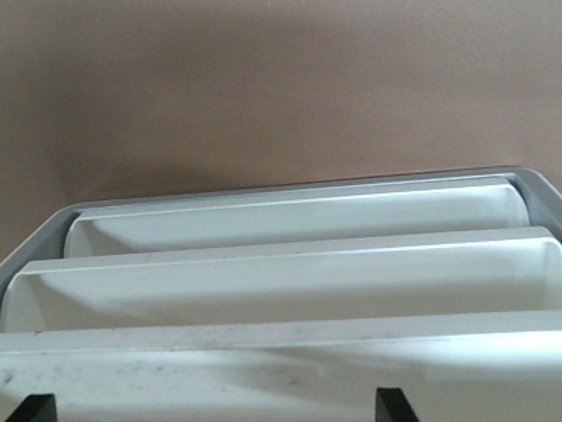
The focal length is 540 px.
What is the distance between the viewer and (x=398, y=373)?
7.04 inches

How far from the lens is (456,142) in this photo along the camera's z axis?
0.301 meters

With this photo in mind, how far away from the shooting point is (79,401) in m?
0.194

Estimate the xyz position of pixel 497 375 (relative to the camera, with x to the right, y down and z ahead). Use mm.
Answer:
(69, 53, 177)

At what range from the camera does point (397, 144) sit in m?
0.304

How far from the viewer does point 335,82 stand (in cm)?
29.1

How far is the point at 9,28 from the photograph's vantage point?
288 millimetres

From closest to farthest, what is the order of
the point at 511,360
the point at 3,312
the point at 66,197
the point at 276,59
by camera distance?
the point at 511,360, the point at 3,312, the point at 276,59, the point at 66,197

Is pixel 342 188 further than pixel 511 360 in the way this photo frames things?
Yes

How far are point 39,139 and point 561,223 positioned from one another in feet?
0.933

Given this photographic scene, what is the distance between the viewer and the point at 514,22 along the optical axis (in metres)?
0.271

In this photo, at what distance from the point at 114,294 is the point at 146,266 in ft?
0.072

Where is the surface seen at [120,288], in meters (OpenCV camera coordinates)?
(-0.076, 0.037, 0.252)

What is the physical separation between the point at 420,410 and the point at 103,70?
0.235 m

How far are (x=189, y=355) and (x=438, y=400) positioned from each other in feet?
0.276

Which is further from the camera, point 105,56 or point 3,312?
point 105,56

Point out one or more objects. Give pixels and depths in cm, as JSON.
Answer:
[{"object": "top drawer", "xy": [277, 394], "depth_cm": 18.5}]

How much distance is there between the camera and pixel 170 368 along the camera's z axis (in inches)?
7.29
